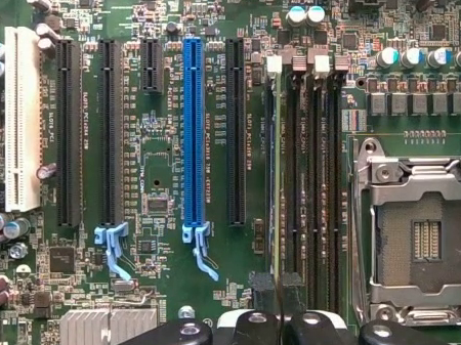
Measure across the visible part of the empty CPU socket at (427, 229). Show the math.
True span ≈ 8.4 cm
Edge pixels: (424, 157), (431, 325)
Span in the image = sqrt((431 - 424)^2 + (325 - 157)^2) = 168 px
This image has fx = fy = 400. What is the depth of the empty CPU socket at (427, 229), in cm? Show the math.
Distance from the camera = focal length * true span / span in the image = 400 * 8.4 / 168 = 20.0 cm
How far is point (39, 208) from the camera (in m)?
0.200
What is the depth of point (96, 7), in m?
0.202
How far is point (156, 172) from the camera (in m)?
0.202
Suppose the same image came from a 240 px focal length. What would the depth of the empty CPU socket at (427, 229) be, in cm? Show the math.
Distance from the camera = focal length * true span / span in the image = 240 * 8.4 / 168 = 12.0 cm
